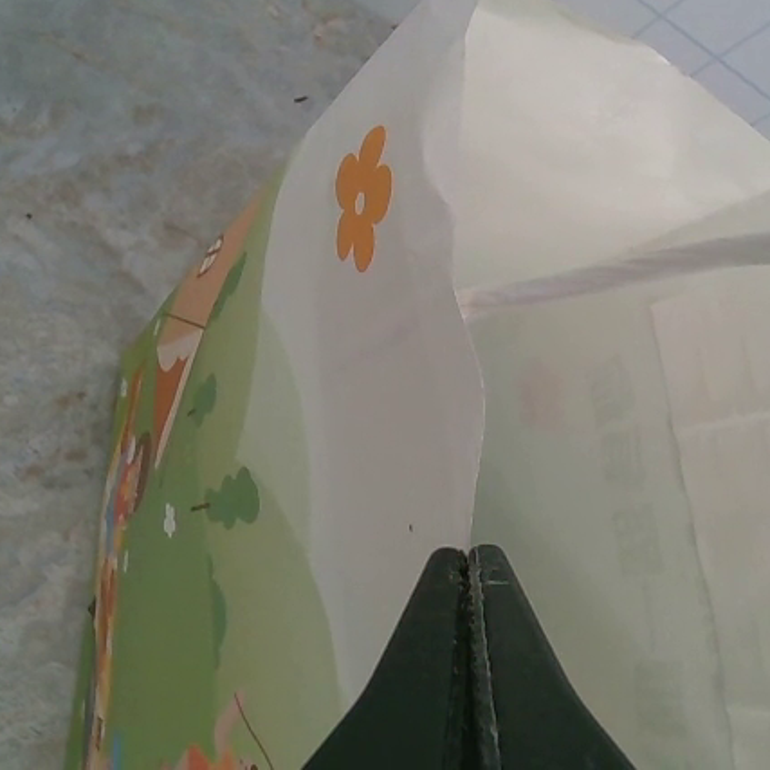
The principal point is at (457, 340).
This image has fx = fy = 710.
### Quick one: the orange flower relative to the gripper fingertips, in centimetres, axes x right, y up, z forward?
(-1.9, 6.2, 3.1)

